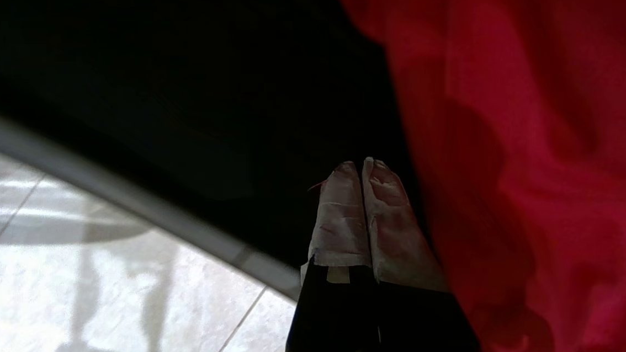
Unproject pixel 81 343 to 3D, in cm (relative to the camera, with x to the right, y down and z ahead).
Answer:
(-32.5, 23.6, 50.8)

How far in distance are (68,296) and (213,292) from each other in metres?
0.201

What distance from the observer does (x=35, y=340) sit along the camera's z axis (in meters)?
0.507

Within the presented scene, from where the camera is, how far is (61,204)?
0.511 meters

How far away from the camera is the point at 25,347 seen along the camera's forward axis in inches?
19.96

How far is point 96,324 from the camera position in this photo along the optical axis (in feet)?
1.667

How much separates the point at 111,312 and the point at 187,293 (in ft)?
0.358

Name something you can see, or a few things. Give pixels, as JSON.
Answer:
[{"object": "red garment", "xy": [555, 179]}]

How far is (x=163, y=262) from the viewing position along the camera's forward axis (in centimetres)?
51.1

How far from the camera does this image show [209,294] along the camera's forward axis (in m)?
0.511

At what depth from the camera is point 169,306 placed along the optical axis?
510mm

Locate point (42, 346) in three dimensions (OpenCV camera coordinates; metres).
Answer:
(-0.378, 0.239, 0.507)

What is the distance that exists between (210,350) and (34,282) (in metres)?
0.262

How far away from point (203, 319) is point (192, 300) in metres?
0.031

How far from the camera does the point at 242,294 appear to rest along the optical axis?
0.512 metres
